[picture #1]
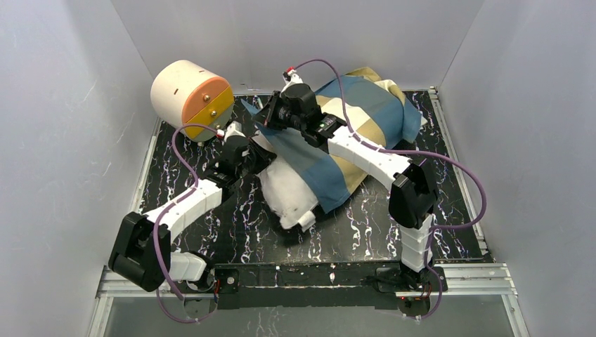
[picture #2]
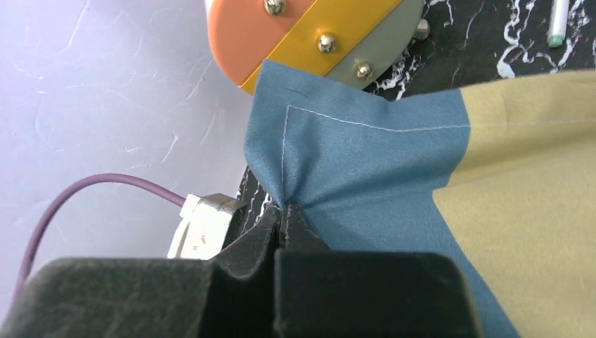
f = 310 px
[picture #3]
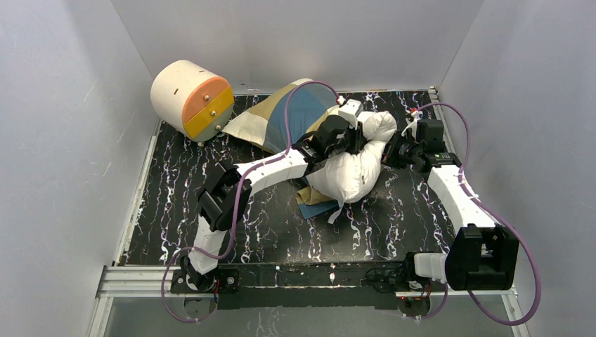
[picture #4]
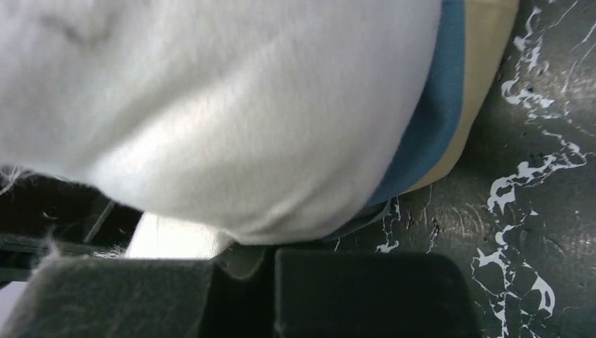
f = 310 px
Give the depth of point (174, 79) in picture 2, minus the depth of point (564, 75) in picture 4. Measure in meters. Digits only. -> 0.342
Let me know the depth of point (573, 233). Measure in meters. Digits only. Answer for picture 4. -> 0.199
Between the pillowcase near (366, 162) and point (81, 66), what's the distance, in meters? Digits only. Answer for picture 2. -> 0.486
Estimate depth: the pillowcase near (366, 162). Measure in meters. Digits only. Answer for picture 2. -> 0.160
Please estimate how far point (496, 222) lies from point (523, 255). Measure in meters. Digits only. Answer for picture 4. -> 0.028
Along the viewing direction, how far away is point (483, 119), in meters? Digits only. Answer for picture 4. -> 0.221
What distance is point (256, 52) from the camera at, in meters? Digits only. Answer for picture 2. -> 0.331
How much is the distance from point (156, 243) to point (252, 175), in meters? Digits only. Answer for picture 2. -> 0.246
